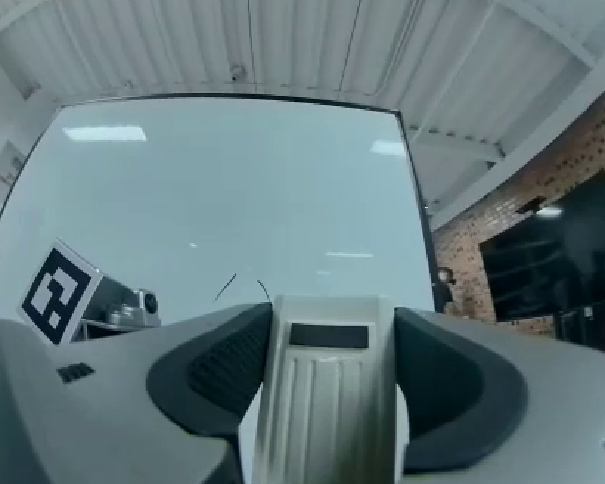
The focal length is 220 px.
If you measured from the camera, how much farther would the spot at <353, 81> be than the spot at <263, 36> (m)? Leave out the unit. 0.29
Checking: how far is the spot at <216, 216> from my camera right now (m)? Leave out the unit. 0.41
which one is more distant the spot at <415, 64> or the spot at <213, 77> spot at <213, 77>
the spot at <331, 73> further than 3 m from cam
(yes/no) No
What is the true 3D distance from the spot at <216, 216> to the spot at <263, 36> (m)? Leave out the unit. 1.52
